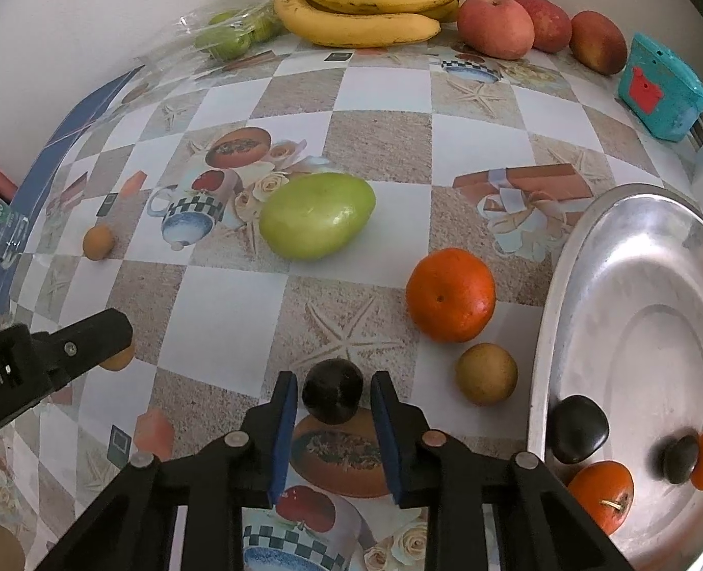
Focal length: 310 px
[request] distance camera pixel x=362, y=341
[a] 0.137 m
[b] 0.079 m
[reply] [a] 0.137 m
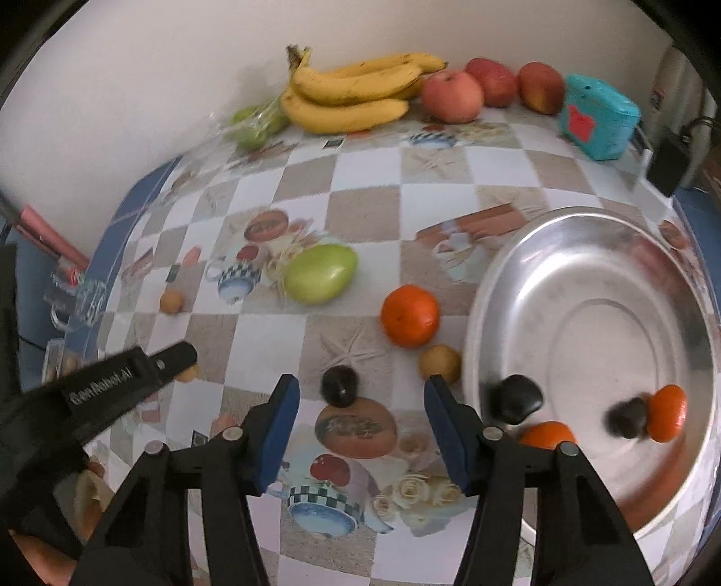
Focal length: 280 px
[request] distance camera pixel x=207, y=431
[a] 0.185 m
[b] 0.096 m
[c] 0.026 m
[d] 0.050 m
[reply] [a] 0.185 m
